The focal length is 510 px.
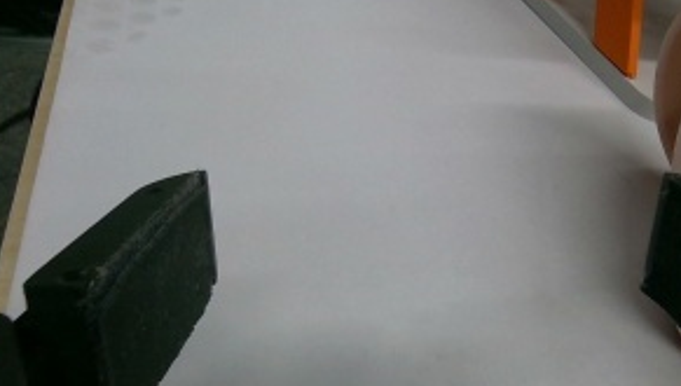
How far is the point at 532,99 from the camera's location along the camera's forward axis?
273 millimetres

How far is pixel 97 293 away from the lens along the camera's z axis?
0.212 ft

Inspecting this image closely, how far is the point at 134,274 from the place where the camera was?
7.2cm

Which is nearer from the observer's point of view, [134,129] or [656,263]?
[656,263]

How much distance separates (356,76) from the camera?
25.4cm

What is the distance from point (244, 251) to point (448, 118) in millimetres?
125

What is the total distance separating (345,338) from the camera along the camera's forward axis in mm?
152

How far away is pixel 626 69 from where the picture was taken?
288mm

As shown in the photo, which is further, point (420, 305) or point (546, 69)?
point (546, 69)

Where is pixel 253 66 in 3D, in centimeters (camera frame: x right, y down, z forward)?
(-4.0, -6.0, 24.2)

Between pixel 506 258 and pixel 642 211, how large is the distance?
8.4 centimetres

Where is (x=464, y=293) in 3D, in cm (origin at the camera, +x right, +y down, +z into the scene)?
(4.3, 3.4, 17.2)

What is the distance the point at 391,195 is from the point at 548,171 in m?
0.08

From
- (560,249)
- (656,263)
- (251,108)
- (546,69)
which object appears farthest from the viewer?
(546,69)

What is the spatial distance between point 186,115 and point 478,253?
0.13m

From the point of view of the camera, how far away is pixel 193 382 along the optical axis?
0.447 ft

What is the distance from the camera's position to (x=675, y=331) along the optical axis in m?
0.18

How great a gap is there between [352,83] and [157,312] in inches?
7.36

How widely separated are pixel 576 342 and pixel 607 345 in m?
0.01

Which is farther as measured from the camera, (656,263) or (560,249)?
(560,249)

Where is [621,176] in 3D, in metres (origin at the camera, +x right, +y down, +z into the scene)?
(0.138, -0.008, 0.237)

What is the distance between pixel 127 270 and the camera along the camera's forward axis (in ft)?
0.23

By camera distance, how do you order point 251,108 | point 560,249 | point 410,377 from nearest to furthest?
1. point 410,377
2. point 560,249
3. point 251,108
